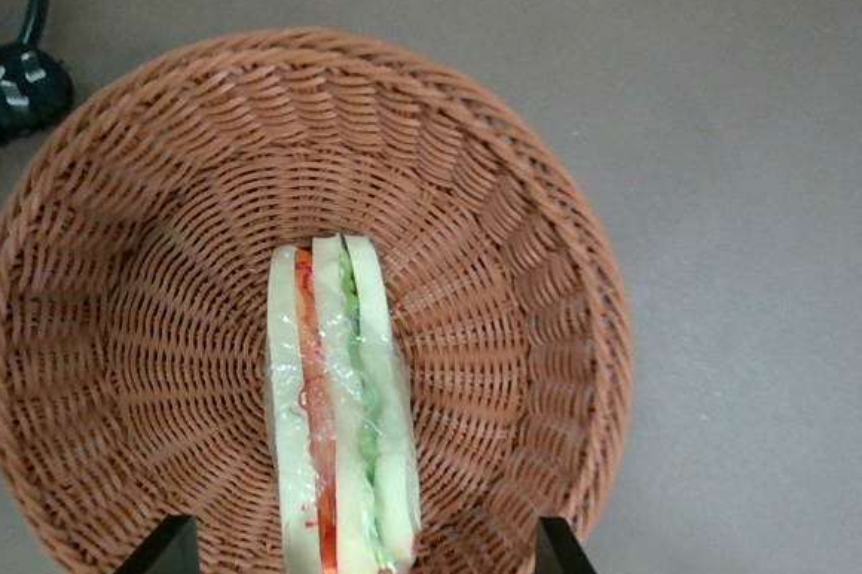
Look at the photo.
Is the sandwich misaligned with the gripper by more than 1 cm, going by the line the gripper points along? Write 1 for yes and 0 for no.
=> 1
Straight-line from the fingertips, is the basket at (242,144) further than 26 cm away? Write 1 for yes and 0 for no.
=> 0
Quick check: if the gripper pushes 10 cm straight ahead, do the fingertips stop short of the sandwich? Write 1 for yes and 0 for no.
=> 0
